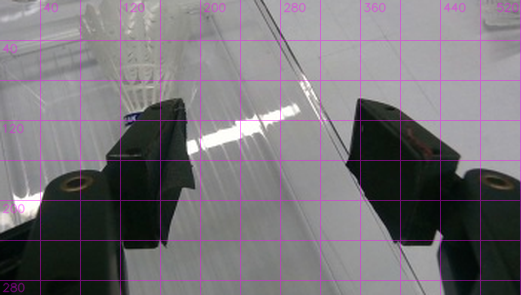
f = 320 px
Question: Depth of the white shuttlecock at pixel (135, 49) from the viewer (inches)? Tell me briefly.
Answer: Roughly 6.7 in.

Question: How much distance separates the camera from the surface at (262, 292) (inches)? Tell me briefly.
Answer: Close to 7.1 in.

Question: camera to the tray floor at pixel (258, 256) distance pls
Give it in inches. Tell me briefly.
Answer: Estimated at 7.3 in.

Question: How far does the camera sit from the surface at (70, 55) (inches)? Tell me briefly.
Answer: Roughly 8.6 in.

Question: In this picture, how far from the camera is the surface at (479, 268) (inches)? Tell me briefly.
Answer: About 2.5 in.

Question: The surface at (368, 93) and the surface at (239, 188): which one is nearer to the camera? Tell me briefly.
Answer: Should be the surface at (239, 188).

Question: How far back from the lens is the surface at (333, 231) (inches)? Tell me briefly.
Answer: Around 7.7 in.

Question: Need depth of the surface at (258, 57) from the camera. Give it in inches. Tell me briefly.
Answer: It's about 9.3 in away.

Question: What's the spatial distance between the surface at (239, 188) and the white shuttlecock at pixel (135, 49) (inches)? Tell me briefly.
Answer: approx 3.9 in

